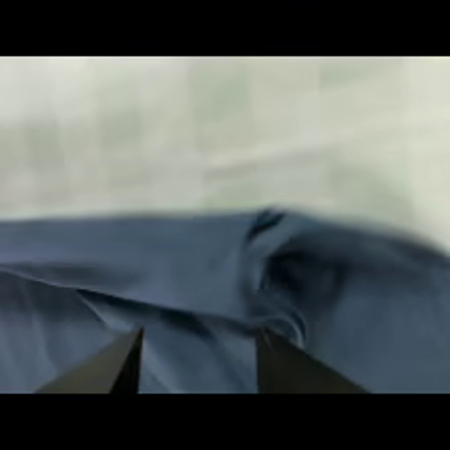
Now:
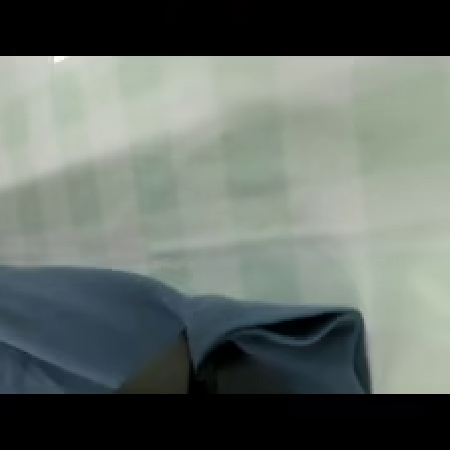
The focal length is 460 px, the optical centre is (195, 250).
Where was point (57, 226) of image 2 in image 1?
[89, 158]
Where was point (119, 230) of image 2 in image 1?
[173, 153]
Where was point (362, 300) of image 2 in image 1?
out of view
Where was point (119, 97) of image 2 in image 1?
out of view
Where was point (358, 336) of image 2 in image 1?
out of view
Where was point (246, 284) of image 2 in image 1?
[340, 198]
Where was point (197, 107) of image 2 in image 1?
out of view
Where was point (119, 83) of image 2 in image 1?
out of view
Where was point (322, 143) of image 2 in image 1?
out of view
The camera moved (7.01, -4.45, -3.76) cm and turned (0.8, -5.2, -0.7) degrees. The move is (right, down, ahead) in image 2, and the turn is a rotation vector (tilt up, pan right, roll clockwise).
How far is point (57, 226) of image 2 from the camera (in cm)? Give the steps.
Same point in image 1: (89, 158)
Lens distortion: small
With the camera's turn undone = (89, 158) rotated by (-0.8, 5.2, 0.7) degrees = (133, 165)
Disparity in x = 133 - 57 = 76 px
Pixels from centre = 133 - 195 = -62 px
Depth = (focal length * move right - pixels from centre * move ahead) / disparity = (460 * 7.01 - (-62) * (-3.76)) / 76 = (3224.6 - 233.12) / 76 = 2991.48 / 76 = 39.4 cm
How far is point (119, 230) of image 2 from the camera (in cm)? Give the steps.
Same point in image 1: (173, 153)
Lens distortion: small
With the camera's turn undone = (173, 153) rotated by (-0.8, 5.2, 0.7) degrees = (216, 160)
Disparity in x = 216 - 119 = 97 px
Pixels from centre = 216 - 195 = 21 px
Depth = (focal length * move right - pixels from centre * move ahead) / disparity = (460 * 7.01 - 21 * (-3.76)) / 97 = (3224.6 - (-78.96)) / 97 = 3303.56 / 97 = 34.1 cm
